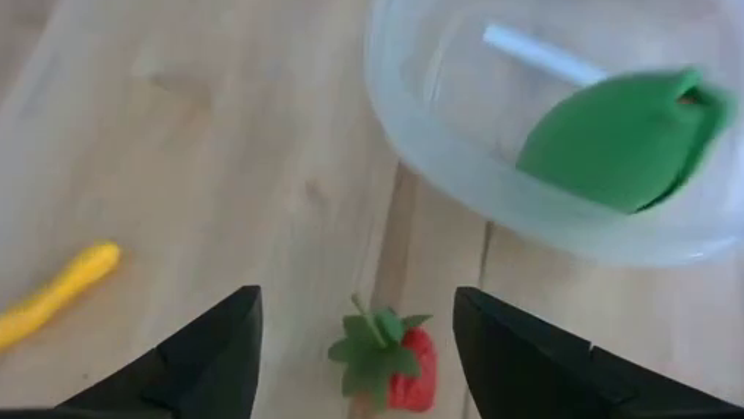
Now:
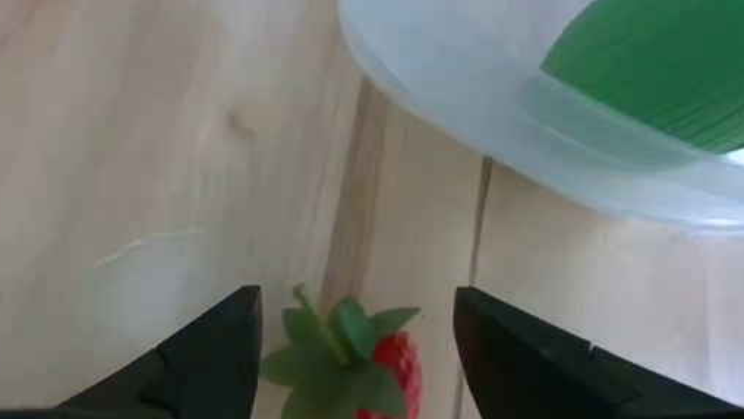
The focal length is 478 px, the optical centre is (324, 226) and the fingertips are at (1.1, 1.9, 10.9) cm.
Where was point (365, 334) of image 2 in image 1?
[396, 329]
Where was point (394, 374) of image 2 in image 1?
[416, 356]
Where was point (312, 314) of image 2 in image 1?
[364, 316]
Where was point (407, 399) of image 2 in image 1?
[426, 375]
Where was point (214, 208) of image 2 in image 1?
[299, 248]
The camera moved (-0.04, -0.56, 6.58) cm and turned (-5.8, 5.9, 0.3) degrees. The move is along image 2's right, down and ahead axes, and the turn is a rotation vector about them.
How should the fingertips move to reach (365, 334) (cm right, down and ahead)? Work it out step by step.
Same point in image 1: (396, 329)
Lens distortion: small
With the camera's turn undone = (396, 329) rotated by (5.8, -5.9, -0.3) degrees = (346, 278)
Parallax in y = 278 - 334 = -56 px
Pixels from centre = 278 - 226 = 52 px
Depth = (focal length · move down - pixels from centre · move ahead) / parallax = (478 · (-0.56) - 52 · 6.58) / (-56) = (-267.68 - 342.16) / (-56) = -609.84 / (-56) = 10.9 cm
Right of the camera = (x - centre x) · depth / focal length = (365 - 324) · 10.9 / 478 = 0.9 cm
Down from the camera = (y - centre y) · depth / focal length = (334 - 226) · 10.9 / 478 = 2.5 cm
Offset = (right, down, depth) - fingertips = (0.9, 2.5, 10.9) - (1.1, 1.9, 10.9) = (-0.2, 0.6, 0.0) cm
Between the fingers? yes
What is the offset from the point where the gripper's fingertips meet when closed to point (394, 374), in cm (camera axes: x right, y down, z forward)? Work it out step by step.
Same point in image 1: (416, 356)
Lens distortion: small
With the camera's turn undone = (416, 356) rotated by (5.8, -5.9, -0.3) degrees = (365, 303)
Parallax in y = 303 - 374 = -71 px
Pixels from centre = 303 - 226 = 77 px
Depth = (focal length · move down - pixels from centre · move ahead) / parallax = (478 · (-0.56) - 77 · 6.58) / (-71) = (-267.68 - 506.66) / (-71) = -774.34 / (-71) = 10.9 cm
Right of the camera = (x - centre x) · depth / focal length = (394 - 324) · 10.9 / 478 = 1.6 cm
Down from the camera = (y - centre y) · depth / focal length = (374 - 226) · 10.9 / 478 = 3.4 cm
Offset = (right, down, depth) - fingertips = (1.6, 3.4, 10.9) - (1.1, 1.9, 10.9) = (0.5, 1.5, 0.0) cm
Between the fingers? maybe
